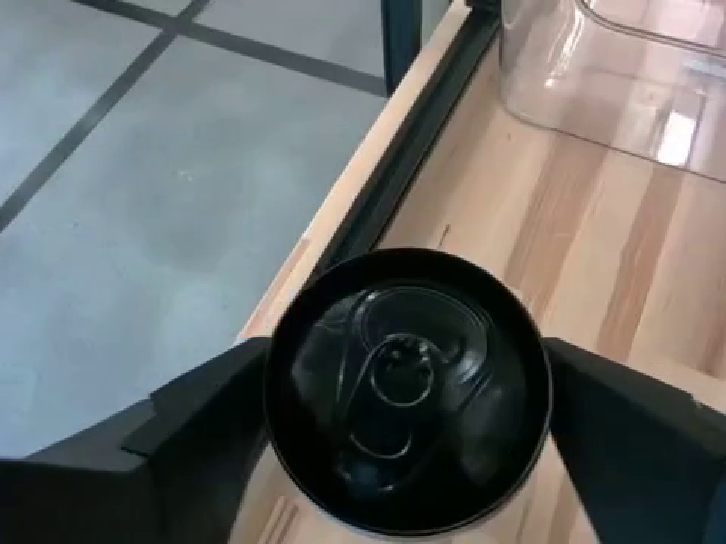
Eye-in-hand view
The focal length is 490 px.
**i need the depth for the surface at 549,302
Measure in m.**
approx. 0.25 m

**How far away from the viewer does the surface at 77,111 sit in m?**
approx. 1.65 m

**Checking: how far is the surface at 230,194 from my camera right now in m?**
approx. 1.42 m

**Report the depth value at the surface at 248,244. Measure in m.**
approx. 1.34 m

